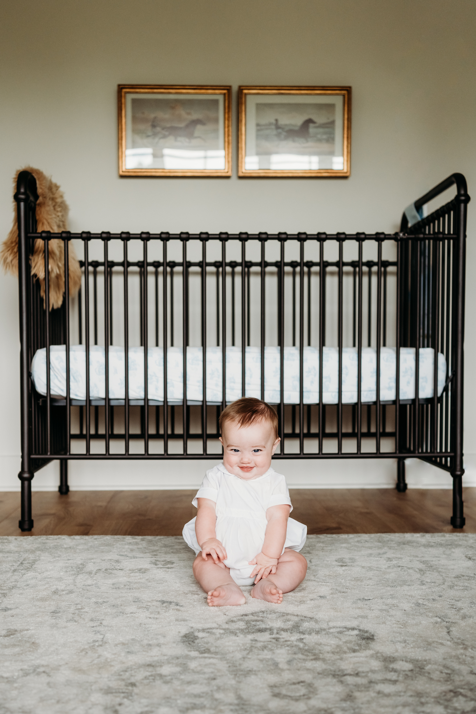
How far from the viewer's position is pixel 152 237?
5.10 ft

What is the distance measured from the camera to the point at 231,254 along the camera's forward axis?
2.28m

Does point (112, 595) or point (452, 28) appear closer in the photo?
point (112, 595)

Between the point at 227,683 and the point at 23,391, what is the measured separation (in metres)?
1.09

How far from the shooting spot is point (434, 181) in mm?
2279

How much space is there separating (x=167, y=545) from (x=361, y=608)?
562 millimetres

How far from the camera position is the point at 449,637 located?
2.84 feet

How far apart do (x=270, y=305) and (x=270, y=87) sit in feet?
2.83

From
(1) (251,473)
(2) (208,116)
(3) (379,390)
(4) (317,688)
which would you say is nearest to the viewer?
(4) (317,688)

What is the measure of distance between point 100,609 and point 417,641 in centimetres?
53

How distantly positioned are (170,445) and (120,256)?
80cm

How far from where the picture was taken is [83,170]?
7.32 feet

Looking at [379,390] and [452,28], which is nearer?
[379,390]

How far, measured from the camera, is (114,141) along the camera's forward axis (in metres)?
2.23

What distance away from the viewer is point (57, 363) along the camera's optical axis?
5.29 ft

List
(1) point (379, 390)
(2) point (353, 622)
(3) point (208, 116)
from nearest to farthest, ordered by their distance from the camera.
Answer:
(2) point (353, 622) → (1) point (379, 390) → (3) point (208, 116)

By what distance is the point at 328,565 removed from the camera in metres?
1.22

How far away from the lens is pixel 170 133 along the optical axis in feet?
7.30

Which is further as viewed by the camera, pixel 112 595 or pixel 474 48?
pixel 474 48

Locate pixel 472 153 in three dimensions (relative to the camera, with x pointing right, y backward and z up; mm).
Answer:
(964, -2285, 837)

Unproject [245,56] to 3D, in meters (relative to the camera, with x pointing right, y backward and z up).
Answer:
(0.03, -2.23, 1.21)

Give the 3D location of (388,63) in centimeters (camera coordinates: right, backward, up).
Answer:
(61, -226, 119)

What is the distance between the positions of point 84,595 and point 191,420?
4.12 ft
